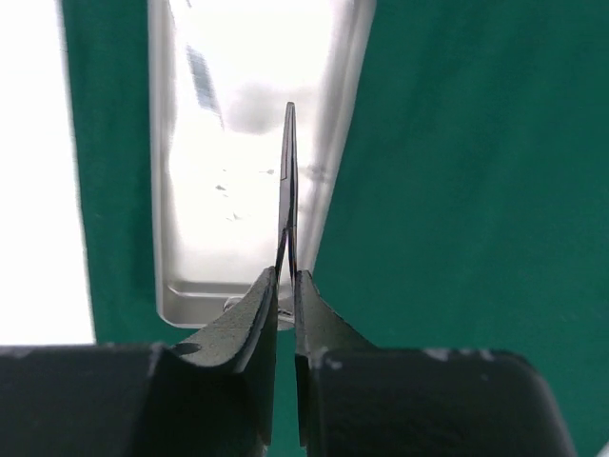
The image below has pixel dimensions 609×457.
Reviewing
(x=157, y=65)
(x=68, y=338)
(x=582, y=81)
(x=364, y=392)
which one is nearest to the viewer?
(x=364, y=392)

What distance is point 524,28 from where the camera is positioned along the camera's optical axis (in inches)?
7.95

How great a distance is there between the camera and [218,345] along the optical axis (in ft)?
0.249

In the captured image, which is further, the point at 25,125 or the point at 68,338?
the point at 68,338

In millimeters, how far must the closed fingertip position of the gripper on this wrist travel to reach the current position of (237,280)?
115

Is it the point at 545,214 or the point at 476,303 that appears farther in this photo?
the point at 476,303

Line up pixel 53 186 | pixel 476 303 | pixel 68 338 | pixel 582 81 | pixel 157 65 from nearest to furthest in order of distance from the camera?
pixel 157 65 → pixel 53 186 → pixel 582 81 → pixel 68 338 → pixel 476 303

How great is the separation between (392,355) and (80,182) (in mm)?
218

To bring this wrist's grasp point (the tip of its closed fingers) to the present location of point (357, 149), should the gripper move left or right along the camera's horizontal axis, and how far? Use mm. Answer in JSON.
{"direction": "right", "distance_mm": 37}

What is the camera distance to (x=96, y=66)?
17.6 centimetres

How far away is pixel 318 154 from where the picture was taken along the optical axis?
0.219 metres

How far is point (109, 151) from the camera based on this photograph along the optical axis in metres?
0.197

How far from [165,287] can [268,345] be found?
18.2 centimetres

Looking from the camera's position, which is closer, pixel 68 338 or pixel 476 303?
pixel 68 338

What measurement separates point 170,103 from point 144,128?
0.76 inches

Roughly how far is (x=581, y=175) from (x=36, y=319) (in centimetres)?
38.8

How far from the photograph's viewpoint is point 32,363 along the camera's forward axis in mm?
33

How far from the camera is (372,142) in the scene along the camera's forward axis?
0.221m

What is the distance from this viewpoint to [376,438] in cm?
2.9

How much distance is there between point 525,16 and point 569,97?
6.3 cm

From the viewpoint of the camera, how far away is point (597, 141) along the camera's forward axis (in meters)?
0.248

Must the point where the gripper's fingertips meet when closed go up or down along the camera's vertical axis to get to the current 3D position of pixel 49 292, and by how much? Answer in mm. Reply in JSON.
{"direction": "down", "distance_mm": 21}

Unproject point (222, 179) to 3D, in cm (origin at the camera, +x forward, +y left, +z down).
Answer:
(21.8, 4.7, -3.1)

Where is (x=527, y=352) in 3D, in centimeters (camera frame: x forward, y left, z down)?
(35.9, -21.8, 11.6)

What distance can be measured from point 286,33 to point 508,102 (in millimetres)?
139

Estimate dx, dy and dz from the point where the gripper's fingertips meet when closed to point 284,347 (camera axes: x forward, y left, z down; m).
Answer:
(-0.075, -0.001, 0.006)

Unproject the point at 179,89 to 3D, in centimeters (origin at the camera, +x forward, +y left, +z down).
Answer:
(18.9, 6.3, -7.3)
